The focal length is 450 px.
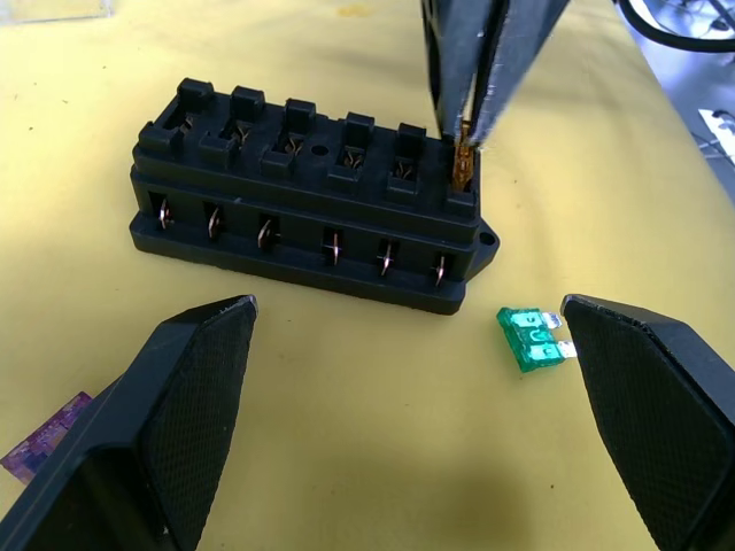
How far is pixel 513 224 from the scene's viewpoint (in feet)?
0.493

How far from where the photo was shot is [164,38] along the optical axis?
20.1 cm

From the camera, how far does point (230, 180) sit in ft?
0.373

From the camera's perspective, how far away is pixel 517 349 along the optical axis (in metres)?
0.116

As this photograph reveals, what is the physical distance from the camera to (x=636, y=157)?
185 mm

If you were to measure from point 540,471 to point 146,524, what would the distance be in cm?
8.0

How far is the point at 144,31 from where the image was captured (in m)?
0.202

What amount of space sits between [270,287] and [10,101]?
12.6cm

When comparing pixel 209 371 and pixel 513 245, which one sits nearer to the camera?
pixel 209 371

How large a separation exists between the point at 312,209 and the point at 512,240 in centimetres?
6.8

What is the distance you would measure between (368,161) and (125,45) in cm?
14.4

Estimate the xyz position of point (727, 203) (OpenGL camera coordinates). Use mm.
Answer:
(139, 25, -172)

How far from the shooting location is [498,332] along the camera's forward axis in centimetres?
12.3

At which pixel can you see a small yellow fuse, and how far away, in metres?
(463, 169), 0.112 metres

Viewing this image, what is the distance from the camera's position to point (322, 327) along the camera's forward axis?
4.65 inches

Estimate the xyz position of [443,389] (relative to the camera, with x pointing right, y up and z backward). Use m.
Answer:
(0.019, -0.030, -0.111)

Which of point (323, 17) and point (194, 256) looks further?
point (323, 17)

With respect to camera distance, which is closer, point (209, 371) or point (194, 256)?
point (209, 371)
